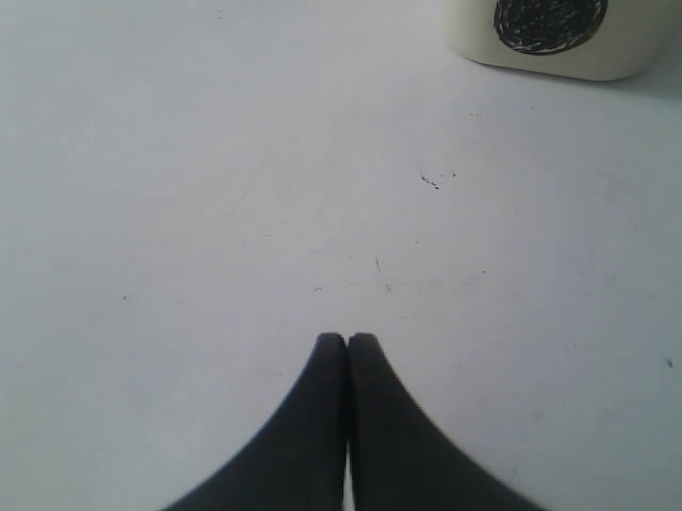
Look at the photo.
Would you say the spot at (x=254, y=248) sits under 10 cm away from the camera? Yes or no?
no
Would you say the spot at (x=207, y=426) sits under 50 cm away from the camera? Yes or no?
yes
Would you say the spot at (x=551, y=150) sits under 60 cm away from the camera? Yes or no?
yes
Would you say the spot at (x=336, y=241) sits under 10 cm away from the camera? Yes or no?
no
